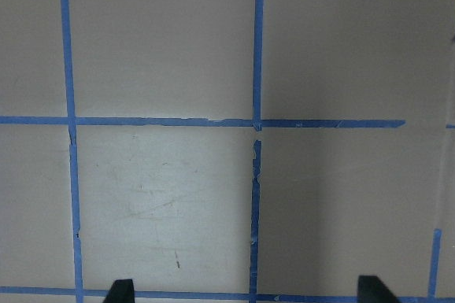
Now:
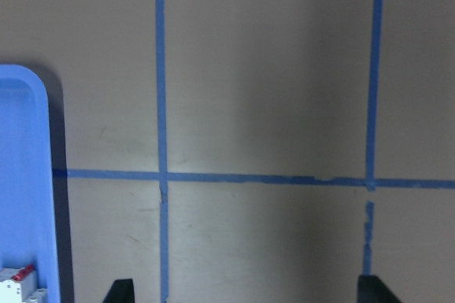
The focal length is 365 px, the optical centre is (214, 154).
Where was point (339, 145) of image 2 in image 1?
[227, 90]
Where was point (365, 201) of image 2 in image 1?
[253, 139]
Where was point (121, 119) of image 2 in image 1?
[32, 68]
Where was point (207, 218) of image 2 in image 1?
[113, 158]
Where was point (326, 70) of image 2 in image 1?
[212, 22]
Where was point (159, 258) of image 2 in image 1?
[71, 195]
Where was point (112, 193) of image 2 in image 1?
[26, 136]
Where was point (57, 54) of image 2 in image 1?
out of view
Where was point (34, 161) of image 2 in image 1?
out of view
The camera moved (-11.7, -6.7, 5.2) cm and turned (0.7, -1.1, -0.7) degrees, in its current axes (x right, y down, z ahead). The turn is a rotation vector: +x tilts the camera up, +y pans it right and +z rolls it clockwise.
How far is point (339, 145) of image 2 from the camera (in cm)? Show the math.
Match in image 1: (227, 90)
Lens distortion: small
Corrected for the turn = (227, 90) rotated by (-0.7, 1.1, 0.7) degrees = (235, 95)
Shift in x = 235 - 339 = -104 px
Pixels from centre = 235 - 214 = 21 px
Depth = (focal length * move right - pixels from centre * move ahead) / shift = (365 * (-11.7) - 21 * 5.2) / (-104) = (-4270.5 - 109.2) / (-104) = -4379.7 / (-104) = 42.1 cm
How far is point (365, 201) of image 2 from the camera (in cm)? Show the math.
Match in image 1: (253, 139)
Lens distortion: small
Corrected for the turn = (253, 139) rotated by (-0.7, 1.1, 0.7) degrees = (260, 144)
Shift in x = 260 - 365 = -105 px
Pixels from centre = 260 - 214 = 46 px
Depth = (focal length * move right - pixels from centre * move ahead) / shift = (365 * (-11.7) - 46 * 5.2) / (-105) = (-4270.5 - 239.2) / (-105) = -4509.7 / (-105) = 42.9 cm
